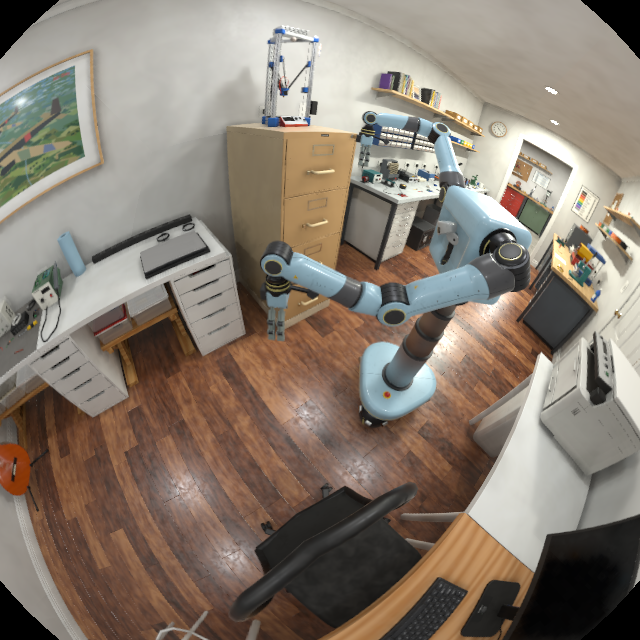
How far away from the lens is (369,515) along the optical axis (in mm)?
258

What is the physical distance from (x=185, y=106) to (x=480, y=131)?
14.078 ft

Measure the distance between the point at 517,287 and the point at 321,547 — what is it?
661mm

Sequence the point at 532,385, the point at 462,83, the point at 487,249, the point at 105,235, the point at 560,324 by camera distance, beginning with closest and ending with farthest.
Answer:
the point at 487,249, the point at 532,385, the point at 105,235, the point at 560,324, the point at 462,83

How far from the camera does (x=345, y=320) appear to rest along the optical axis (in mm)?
1968

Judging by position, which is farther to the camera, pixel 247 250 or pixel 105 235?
pixel 247 250

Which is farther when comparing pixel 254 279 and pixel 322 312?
pixel 322 312

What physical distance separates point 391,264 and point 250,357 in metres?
1.78

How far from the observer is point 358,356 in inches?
68.92

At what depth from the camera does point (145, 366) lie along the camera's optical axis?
1.48 meters

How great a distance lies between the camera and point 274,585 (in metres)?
0.18

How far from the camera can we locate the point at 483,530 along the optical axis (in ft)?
1.47

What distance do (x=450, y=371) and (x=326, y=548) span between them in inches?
71.44

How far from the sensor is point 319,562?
1.826 feet

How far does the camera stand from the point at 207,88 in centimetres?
90.9

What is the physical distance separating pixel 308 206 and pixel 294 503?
158.4cm

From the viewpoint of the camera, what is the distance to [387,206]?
206.3 centimetres

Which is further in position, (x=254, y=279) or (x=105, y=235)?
(x=254, y=279)

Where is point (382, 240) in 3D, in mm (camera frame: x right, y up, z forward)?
(591, 752, 2221)

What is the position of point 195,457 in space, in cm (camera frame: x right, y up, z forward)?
(-71.5, -79.0, 115.3)

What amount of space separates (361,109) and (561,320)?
115.25 inches

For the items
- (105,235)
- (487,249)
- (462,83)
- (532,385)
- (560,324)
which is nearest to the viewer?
(487,249)

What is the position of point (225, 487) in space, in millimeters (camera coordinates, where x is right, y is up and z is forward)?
(-514, -912, 1072)
